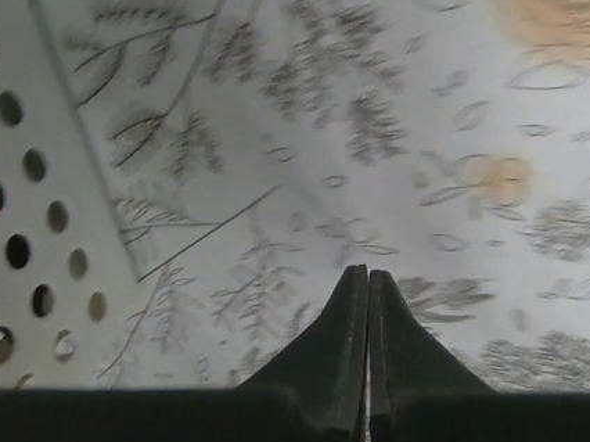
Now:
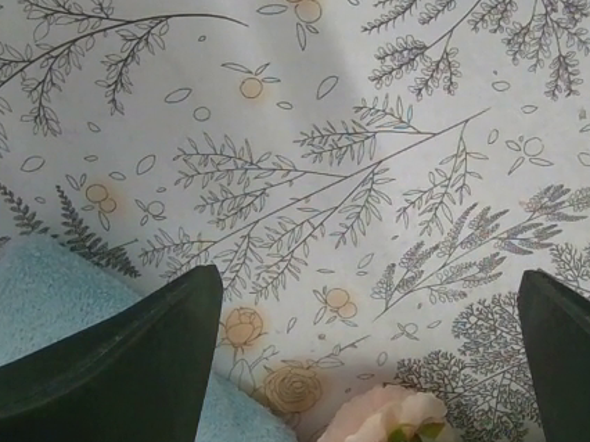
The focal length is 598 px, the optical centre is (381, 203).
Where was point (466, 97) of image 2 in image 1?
[240, 175]
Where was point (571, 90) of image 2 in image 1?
[391, 148]
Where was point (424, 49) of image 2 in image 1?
[161, 118]
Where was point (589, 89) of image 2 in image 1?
[419, 143]
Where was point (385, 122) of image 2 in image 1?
[155, 215]
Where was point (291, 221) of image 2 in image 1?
hidden
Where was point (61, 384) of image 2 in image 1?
on the gripper
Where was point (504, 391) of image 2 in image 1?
out of view
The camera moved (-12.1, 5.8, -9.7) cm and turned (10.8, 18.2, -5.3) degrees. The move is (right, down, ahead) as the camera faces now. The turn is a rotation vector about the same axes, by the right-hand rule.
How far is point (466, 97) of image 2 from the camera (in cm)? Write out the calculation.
In image 1: (240, 175)
Lens distortion: small
With the camera's turn undone = (240, 175) rotated by (-10.8, -18.2, 5.3) degrees = (11, 269)
Shift in x = 11 - 466 = -455 px
Pixels from centre = 11 - 381 = -370 px
Depth = (focal length × move right - pixels from centre × move ahead) / shift = (598 × (-12.1) - (-370) × (-9.7)) / (-455) = (-7235.8 - 3589) / (-455) = -10824.8 / (-455) = 23.8 cm
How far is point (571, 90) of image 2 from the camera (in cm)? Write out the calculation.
In image 1: (391, 148)
Lens distortion: small
With the camera's turn undone = (391, 148) rotated by (-10.8, -18.2, 5.3) degrees = (195, 254)
Shift in x = 195 - 571 = -376 px
Pixels from centre = 195 - 381 = -186 px
Depth = (focal length × move right - pixels from centre × move ahead) / shift = (598 × (-12.1) - (-186) × (-9.7)) / (-376) = (-7235.8 - 1804.2) / (-376) = -9040 / (-376) = 24.0 cm
